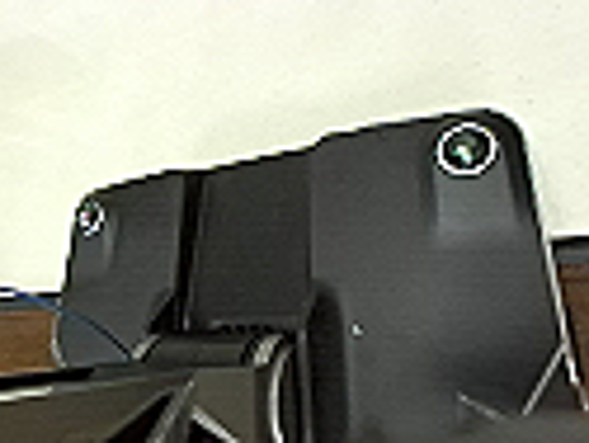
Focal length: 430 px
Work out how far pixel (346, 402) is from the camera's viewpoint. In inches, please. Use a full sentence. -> Pixel (346, 402) appears at a camera distance of 17.1 in.
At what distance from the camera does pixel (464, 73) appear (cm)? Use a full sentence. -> Relative to the camera, pixel (464, 73) sits at a depth of 74.0 cm.
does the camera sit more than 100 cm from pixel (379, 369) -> No.
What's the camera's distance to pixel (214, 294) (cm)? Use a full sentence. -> Pixel (214, 294) is at a depth of 56.1 cm.
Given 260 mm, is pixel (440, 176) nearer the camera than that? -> No.
